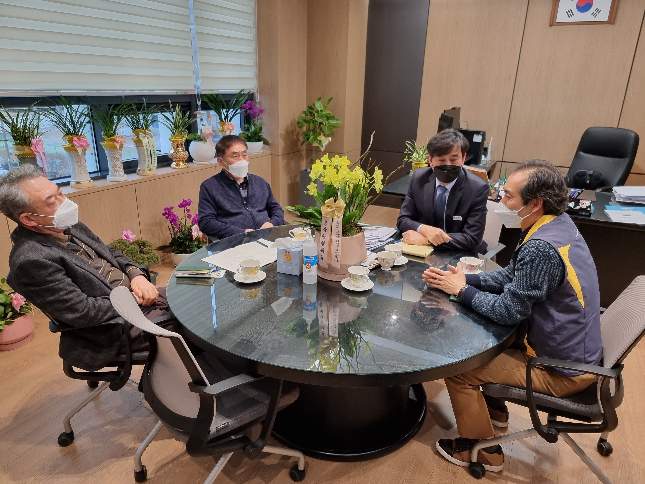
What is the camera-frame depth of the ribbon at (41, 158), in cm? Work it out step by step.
Opposite edges: (36, 138), (46, 177)
Real span parallel to the image plane ~ 26.6 cm
Span in the image = sqrt((46 - 36)**2 + (177 - 138)**2) = 40 px
Focal length ~ 450 px
Depth = focal length * real span / span in the image = 450 * 26.6 / 40 = 299.2 cm
